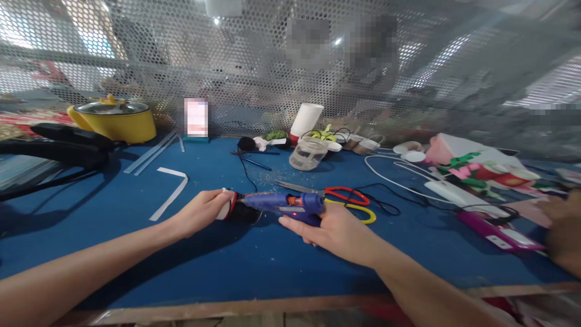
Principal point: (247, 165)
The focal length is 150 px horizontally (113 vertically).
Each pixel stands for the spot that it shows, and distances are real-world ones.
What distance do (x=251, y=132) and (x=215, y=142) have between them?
167 mm

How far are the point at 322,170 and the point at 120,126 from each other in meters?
0.60

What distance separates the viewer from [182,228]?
0.592ft

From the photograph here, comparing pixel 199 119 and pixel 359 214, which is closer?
pixel 359 214

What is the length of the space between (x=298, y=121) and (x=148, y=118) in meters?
0.48

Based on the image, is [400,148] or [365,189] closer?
[365,189]

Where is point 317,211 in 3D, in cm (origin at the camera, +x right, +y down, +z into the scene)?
(7.3, 6.4, 15.3)

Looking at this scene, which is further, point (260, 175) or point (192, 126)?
point (192, 126)

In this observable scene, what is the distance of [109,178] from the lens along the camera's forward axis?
340 millimetres

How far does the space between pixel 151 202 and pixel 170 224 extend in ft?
0.50

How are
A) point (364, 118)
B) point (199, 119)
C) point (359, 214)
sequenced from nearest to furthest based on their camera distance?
point (359, 214)
point (199, 119)
point (364, 118)

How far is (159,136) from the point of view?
20.75 inches

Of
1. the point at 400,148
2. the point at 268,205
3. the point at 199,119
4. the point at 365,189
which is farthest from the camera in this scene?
the point at 400,148

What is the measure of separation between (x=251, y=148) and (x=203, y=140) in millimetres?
177

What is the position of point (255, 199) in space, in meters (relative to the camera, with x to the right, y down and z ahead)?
(0.010, 0.061, 0.193)

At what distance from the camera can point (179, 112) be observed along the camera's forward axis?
51.7 centimetres

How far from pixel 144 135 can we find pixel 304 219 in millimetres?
515

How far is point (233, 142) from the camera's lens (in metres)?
0.56

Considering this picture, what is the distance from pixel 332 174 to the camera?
449mm

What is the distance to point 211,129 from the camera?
0.57 m

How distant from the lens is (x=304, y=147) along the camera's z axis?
0.39 meters

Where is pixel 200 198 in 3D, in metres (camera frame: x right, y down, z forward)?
(-0.069, 0.064, 0.212)

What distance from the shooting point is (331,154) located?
571mm
